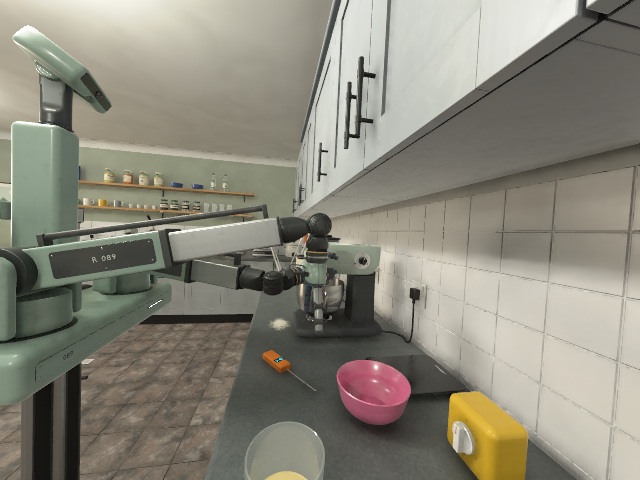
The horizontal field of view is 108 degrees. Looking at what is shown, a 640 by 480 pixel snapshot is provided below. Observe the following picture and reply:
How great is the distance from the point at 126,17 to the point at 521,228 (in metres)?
2.04

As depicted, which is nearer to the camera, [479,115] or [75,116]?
[479,115]

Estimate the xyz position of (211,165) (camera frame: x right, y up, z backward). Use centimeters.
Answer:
(-163.5, 112.3, -350.3)

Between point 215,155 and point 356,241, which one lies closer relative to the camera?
point 356,241

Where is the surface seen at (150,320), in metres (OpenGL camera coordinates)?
(-2.219, -1.054, -3.043)

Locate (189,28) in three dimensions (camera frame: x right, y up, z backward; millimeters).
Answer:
(-736, 1192, -1310)

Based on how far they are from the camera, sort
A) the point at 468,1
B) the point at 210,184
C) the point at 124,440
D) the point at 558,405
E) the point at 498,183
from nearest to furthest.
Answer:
the point at 468,1
the point at 558,405
the point at 498,183
the point at 124,440
the point at 210,184

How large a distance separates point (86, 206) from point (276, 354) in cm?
386.6

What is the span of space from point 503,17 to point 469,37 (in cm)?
4.1

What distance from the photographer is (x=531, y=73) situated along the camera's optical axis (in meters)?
0.21

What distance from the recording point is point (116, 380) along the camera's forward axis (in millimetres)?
1928

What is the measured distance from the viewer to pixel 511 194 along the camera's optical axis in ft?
1.74

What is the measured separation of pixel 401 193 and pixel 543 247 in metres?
0.44

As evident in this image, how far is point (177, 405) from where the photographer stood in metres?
1.69

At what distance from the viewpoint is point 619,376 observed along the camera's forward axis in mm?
353

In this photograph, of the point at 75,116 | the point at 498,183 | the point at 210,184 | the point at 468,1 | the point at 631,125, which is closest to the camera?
the point at 468,1

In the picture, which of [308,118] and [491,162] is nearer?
[491,162]

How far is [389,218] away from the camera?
111.0 centimetres

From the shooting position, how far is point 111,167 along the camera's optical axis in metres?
3.27

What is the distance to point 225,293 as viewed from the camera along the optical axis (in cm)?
314.2

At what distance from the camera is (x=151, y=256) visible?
0.51 m

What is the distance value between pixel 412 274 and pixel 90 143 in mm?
4451

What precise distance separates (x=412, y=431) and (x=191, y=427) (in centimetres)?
168.2
